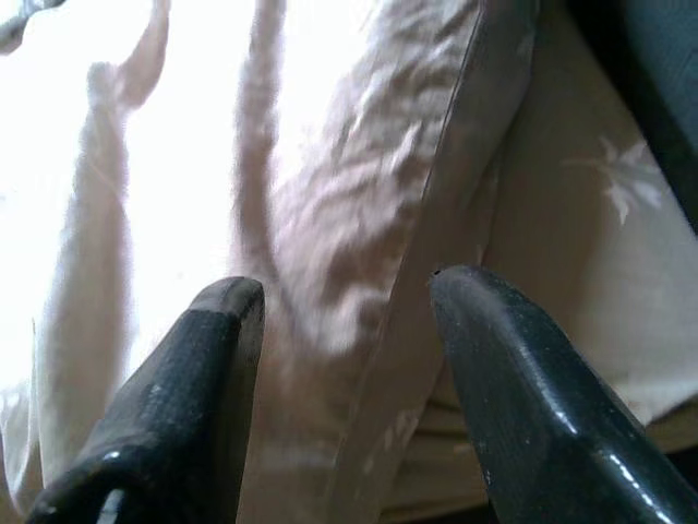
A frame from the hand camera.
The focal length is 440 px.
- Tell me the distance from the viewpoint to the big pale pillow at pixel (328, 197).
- Roughly 16.3 cm.
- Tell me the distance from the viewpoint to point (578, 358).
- Roughly 6.3 cm.
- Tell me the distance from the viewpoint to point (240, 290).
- Roughly 8.6 cm.
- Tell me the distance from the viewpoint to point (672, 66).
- Roughly 30.3 cm.
